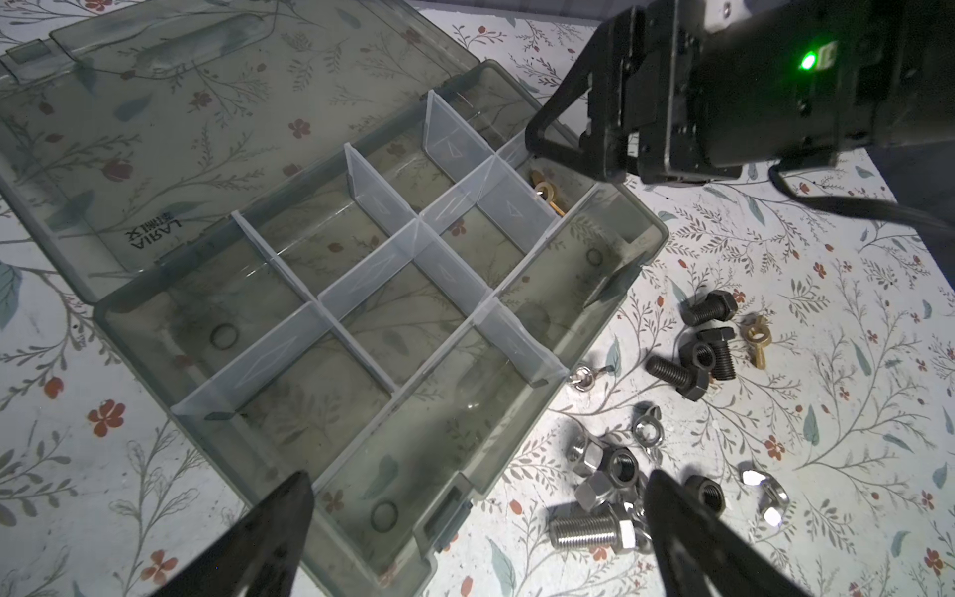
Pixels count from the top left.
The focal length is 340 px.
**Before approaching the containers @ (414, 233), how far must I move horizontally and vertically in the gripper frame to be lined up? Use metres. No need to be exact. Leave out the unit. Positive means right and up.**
(-0.04, 0.03)

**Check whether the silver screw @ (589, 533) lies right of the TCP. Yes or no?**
yes

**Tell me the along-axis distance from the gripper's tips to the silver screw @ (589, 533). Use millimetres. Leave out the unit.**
61

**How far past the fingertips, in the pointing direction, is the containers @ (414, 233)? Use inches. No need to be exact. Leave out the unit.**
6

